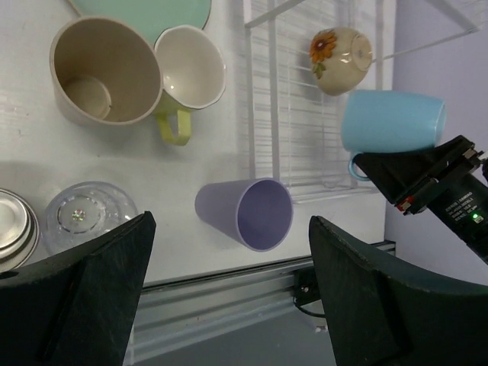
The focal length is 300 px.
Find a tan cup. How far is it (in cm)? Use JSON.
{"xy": [105, 74], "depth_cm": 32.9}
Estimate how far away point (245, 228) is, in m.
0.403
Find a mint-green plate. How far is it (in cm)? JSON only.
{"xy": [151, 17], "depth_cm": 37.9}
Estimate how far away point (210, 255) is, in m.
0.456
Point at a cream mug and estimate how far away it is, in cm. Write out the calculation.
Location: (192, 65)
Endpoints: (190, 26), (190, 136)
Size in pixels = 136 - 26 = 110 px
Real size ~ 11.1 cm
Distance from the camera = focal length * real size / size in pixels = 300 * 11.1 / 110 = 30.3 cm
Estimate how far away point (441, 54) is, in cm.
72.0
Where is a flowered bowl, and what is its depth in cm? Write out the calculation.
Location: (341, 53)
Endpoints: (337, 27), (346, 91)
Size in pixels = sqrt((346 - 337)**2 + (91 - 27)**2) = 65 px
Real size ~ 10.4 cm
Distance from the camera = focal length * real size / size in pixels = 300 * 10.4 / 65 = 48.0 cm
